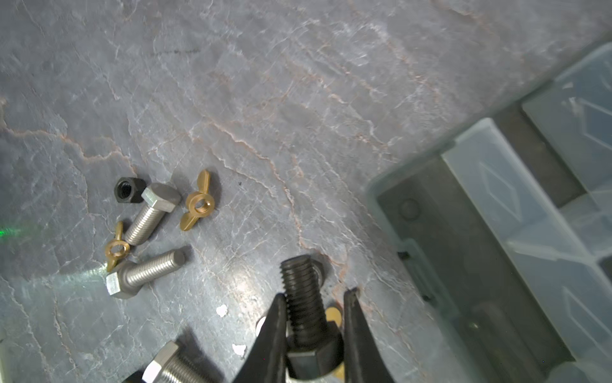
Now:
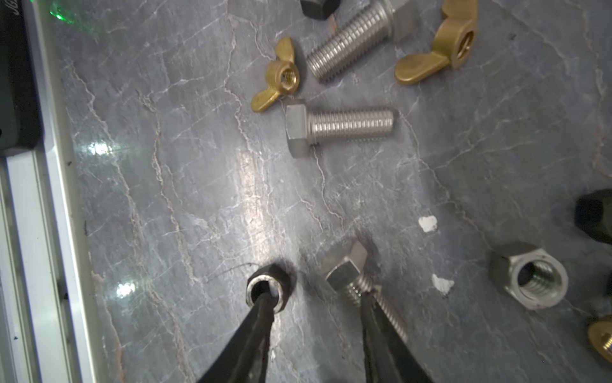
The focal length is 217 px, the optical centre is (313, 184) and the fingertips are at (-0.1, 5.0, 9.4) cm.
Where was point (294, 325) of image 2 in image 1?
out of view
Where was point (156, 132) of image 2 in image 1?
[55, 301]
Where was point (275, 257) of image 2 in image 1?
[138, 365]
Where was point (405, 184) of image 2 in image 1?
[203, 289]
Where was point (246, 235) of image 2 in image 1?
[118, 356]
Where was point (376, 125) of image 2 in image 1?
[165, 266]
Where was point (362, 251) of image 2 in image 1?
[171, 349]
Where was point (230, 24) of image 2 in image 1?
[91, 219]
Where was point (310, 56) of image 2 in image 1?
[125, 235]
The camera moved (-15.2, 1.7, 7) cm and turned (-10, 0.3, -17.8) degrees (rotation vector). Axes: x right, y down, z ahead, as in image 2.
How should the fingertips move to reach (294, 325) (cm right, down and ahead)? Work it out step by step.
Same point in image 1: out of view, so can't triangulate
Estimated depth ~ 12.0 cm
Right of the camera ~ -1.0 cm
Down from the camera ~ 7.3 cm
From the fingertips = (right, down, depth) - fingertips = (-1.0, 7.3, 12.0) - (-0.1, 5.0, 9.4) = (-0.9, 2.3, 2.6) cm
If I closed now, would that point be between the fingertips? no
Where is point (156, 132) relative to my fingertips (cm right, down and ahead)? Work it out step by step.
Same point in image 1: (55, 301)
Lens distortion: small
Corrected for the turn = (55, 301) rotated by (10, -0.3, 17.8) degrees = (47, 178)
Parallax in x = 47 - 156 = -109 px
Pixels from centre = 47 - 313 = -266 px
Depth = (focal length * move right - pixels from centre * move ahead) / parallax = (217 * (-15.2) - (-266) * 7) / (-109) = (-3298.4 - (-1862)) / (-109) = -1436.4 / (-109) = 13.2 cm
Right of the camera ~ -9.6 cm
Down from the camera ~ -3.0 cm
From the fingertips = (right, down, depth) - fingertips = (-9.6, -3.0, 13.2) - (-0.1, 5.0, 9.4) = (-9.5, -8.0, 3.8) cm
If I closed now, would that point be between the fingertips? no
